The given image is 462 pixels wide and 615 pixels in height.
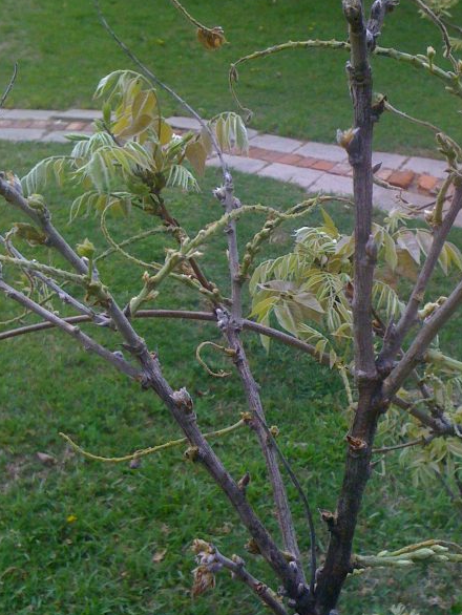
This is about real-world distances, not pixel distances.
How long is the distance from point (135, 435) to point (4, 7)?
10174mm

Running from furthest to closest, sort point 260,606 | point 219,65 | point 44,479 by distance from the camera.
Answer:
1. point 219,65
2. point 44,479
3. point 260,606

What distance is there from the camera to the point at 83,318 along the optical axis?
4.62 ft

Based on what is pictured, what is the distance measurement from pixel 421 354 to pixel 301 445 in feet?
7.75

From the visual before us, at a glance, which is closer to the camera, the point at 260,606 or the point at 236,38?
the point at 260,606

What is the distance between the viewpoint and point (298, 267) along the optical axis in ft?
5.30

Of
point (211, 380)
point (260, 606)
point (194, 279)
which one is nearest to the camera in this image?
point (194, 279)

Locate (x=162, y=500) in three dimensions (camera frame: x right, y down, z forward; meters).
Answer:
(-0.27, 0.76, 3.25)

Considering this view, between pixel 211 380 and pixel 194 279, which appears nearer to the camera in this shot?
pixel 194 279

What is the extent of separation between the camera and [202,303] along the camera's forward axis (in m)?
4.49

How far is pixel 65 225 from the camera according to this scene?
212 inches

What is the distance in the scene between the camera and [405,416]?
207 centimetres

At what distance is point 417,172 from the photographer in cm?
608

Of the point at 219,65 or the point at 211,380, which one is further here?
the point at 219,65

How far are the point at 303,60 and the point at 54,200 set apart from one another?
17.0ft

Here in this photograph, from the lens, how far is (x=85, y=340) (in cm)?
127

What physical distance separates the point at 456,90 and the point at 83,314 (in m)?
0.73

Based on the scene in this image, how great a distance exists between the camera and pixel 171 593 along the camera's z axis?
289 cm

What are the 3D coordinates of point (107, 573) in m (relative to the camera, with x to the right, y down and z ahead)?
(-0.44, 0.95, 2.96)

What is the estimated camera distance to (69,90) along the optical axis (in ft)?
27.4

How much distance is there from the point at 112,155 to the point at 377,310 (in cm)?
70

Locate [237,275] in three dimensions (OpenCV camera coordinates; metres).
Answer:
(0.01, -0.06, 1.56)

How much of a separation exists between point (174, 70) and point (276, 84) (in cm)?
128
